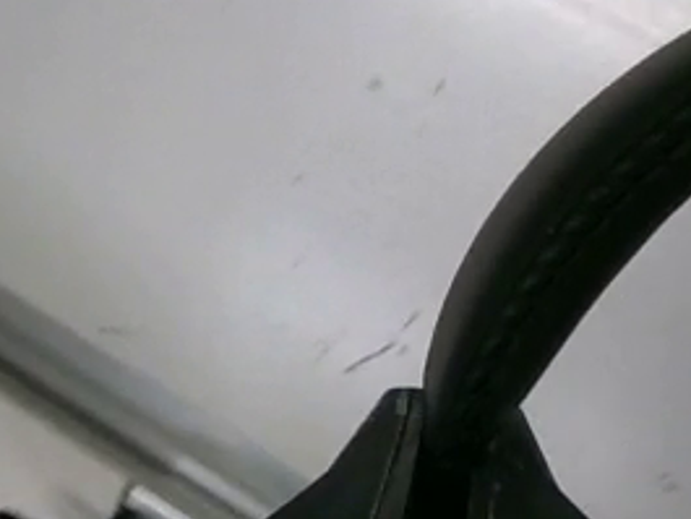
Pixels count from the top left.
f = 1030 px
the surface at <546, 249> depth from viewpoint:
0.11 m
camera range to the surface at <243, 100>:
0.42 m
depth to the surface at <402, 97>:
0.40 m
